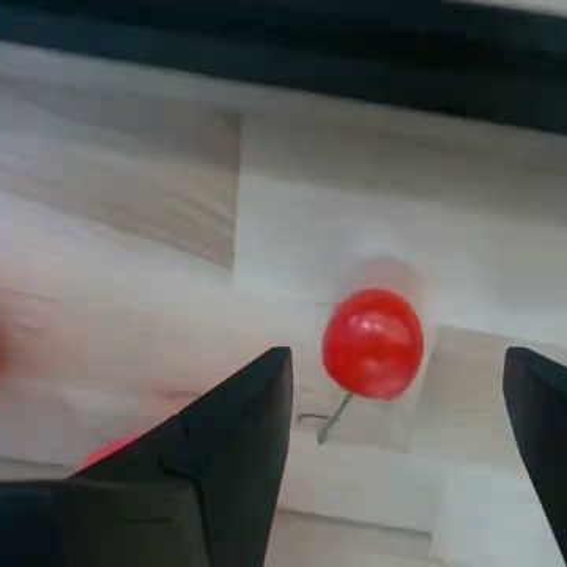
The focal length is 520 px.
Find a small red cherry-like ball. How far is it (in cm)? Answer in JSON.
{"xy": [372, 342], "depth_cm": 11.7}
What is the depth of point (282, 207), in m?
0.13
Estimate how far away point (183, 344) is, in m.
0.15
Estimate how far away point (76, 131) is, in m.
0.12
